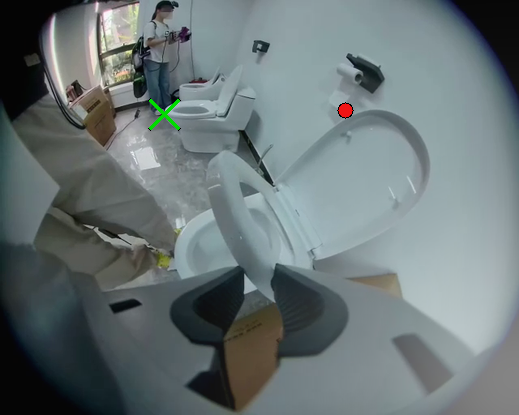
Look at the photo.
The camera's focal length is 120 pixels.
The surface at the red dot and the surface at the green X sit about 2.11 meters from each other.
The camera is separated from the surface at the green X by 1.23 meters.
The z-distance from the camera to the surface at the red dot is 0.42 meters.
